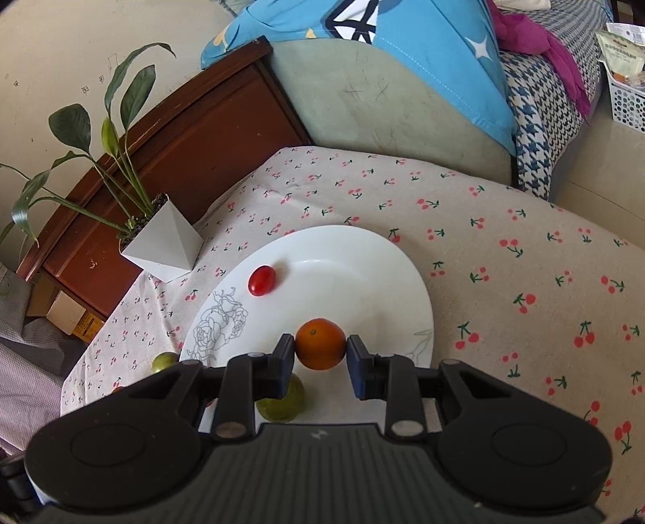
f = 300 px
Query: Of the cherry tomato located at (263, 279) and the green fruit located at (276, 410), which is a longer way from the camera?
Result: The cherry tomato is farther.
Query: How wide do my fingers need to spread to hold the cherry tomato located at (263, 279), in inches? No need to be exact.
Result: Probably around 1 inch.
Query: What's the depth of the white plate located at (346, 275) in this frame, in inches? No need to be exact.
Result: About 9 inches.
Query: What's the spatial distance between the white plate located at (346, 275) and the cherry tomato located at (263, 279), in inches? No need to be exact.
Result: That's roughly 3 inches.
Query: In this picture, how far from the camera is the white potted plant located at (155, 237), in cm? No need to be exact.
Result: The depth is 31 centimetres.
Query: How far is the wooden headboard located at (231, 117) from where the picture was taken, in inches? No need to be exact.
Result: Its depth is about 15 inches.
